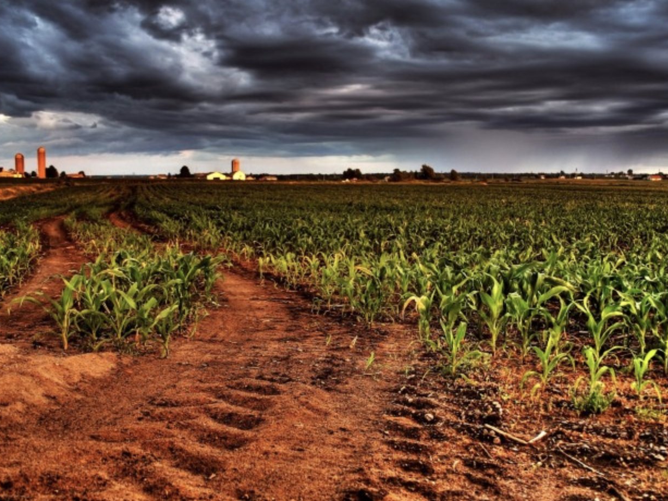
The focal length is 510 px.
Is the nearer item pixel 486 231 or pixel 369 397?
pixel 369 397

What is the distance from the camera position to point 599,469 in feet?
10.0

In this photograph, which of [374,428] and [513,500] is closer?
[513,500]

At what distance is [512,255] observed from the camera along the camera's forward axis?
9.35 meters

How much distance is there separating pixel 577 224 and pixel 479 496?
2048 cm

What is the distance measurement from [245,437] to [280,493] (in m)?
0.68

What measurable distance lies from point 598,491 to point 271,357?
3.03 meters

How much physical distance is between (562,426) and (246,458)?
2.18 m

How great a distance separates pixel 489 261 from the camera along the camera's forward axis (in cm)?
779

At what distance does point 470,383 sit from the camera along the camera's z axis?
4.38 m

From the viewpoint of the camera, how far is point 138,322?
5109 mm

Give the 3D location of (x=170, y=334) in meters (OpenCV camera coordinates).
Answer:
(-1.73, 0.88, 5.31)

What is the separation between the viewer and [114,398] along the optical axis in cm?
381

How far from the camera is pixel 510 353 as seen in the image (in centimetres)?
521

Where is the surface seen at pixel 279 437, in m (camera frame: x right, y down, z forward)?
(-0.35, 1.20, 3.26)

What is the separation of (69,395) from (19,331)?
2.20 meters

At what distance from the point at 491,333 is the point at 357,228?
1076cm

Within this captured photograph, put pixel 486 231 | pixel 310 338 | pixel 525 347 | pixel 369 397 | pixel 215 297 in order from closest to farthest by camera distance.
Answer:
pixel 369 397, pixel 525 347, pixel 310 338, pixel 215 297, pixel 486 231

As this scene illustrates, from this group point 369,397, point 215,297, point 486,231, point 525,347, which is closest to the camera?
point 369,397

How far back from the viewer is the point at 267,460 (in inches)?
116

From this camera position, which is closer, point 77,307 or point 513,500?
point 513,500

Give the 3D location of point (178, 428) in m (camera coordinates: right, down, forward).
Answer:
(-1.02, 1.17, 3.30)

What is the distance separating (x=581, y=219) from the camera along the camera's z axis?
78.3 feet
